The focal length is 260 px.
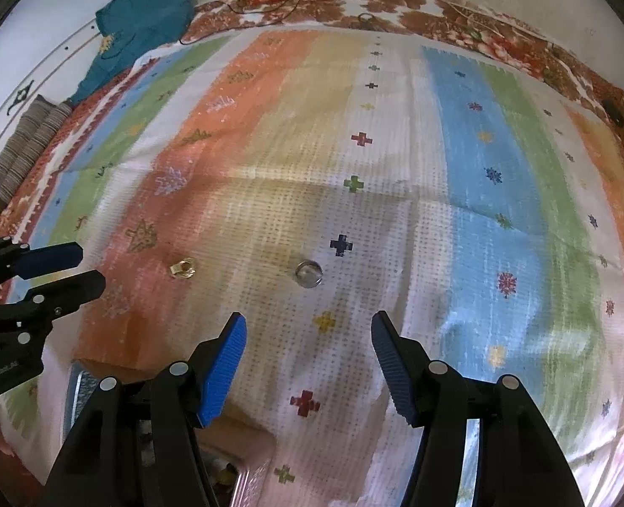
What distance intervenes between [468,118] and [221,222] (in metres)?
0.304

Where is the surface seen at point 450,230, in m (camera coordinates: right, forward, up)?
(0.111, 0.187, 0.019)

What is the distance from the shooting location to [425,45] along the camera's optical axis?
0.340 metres

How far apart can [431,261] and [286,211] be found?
0.393 ft

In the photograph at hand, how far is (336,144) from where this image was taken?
9.12 inches

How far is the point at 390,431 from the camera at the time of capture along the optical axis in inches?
5.23

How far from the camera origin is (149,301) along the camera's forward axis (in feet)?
0.626

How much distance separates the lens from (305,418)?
5.80 inches

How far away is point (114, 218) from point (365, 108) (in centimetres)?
30.6

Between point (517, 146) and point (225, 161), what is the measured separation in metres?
0.342

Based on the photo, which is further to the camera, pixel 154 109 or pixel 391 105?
pixel 154 109

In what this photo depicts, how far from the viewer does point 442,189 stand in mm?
203

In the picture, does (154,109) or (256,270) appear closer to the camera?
(256,270)

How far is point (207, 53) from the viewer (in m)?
0.373

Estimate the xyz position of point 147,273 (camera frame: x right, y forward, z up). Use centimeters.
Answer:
(-14.8, 20.0, -1.8)

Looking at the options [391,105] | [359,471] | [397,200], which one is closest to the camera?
[359,471]

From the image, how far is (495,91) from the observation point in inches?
10.82

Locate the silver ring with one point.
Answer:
[309, 274]
